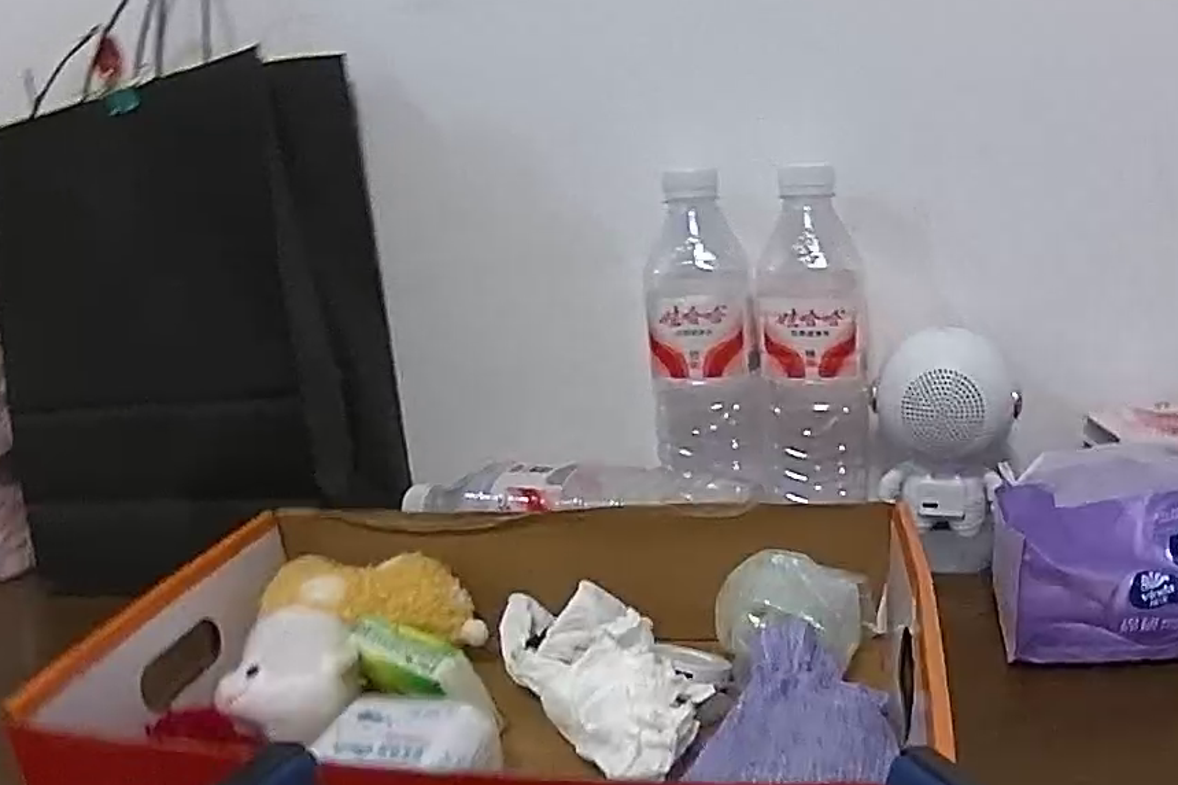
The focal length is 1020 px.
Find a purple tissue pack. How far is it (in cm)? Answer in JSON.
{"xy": [1138, 571], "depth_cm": 41.1}
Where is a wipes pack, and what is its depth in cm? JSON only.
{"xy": [407, 739], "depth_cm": 34.7}
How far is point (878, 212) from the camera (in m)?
0.57
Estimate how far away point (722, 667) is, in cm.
44.3
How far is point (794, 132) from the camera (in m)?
0.56
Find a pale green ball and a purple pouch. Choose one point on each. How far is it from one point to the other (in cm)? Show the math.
Pale green ball: pixel (782, 593), depth ≈ 41.4 cm
Purple pouch: pixel (790, 708), depth ≈ 35.4 cm
Offset in the image plane ≈ 3.7 cm
Depth offset = 41.4 − 35.4 = 6.0 cm
Straight-line distance = √(offset in the image plane² + depth offset²) = √(3.7² + 6.0²) = 7.0 cm
